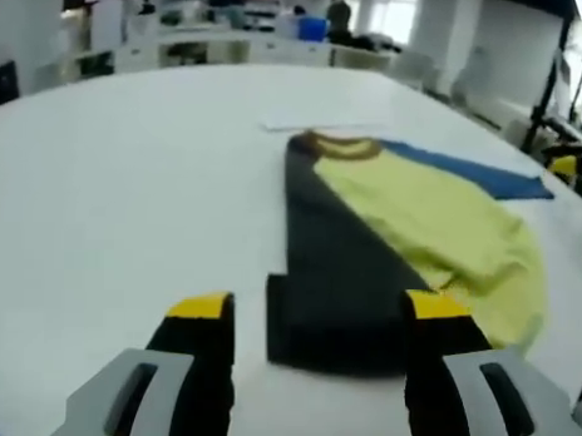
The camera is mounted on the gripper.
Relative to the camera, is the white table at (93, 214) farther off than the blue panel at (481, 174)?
No
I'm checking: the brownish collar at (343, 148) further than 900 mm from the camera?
No
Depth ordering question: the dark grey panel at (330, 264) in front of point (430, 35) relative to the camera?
Yes
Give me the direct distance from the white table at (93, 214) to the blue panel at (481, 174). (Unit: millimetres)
599 mm
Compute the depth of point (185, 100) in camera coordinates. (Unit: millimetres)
513 mm
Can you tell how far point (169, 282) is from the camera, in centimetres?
20.0 cm
